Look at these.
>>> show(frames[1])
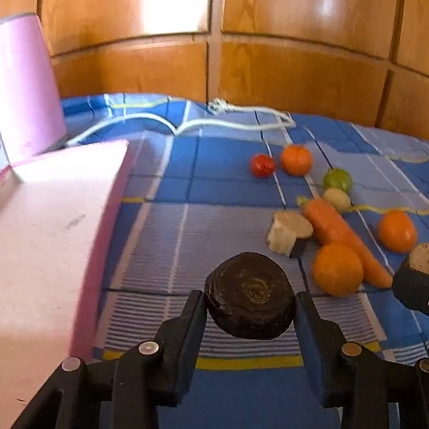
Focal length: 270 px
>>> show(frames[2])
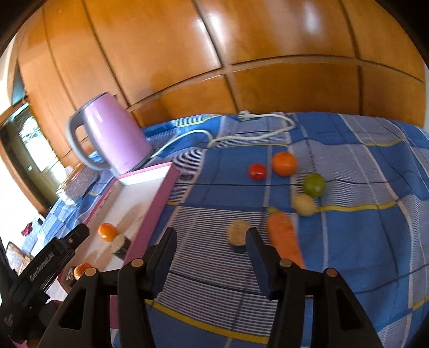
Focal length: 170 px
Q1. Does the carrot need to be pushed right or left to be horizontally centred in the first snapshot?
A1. left

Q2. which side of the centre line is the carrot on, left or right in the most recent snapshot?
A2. right

